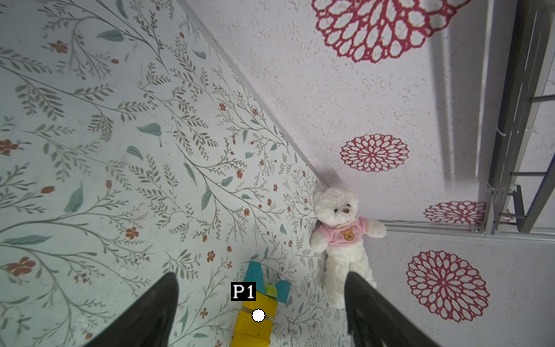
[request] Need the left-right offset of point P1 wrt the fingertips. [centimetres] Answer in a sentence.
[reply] The lateral offset of point P1 from the gripper fingertips is 1.2 centimetres left.
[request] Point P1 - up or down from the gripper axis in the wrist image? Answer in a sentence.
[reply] Seen from the hand camera, aiming at point P1 calls for a shift down.
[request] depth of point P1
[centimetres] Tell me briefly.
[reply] Measured from the camera, point P1 is 38.4 centimetres away.
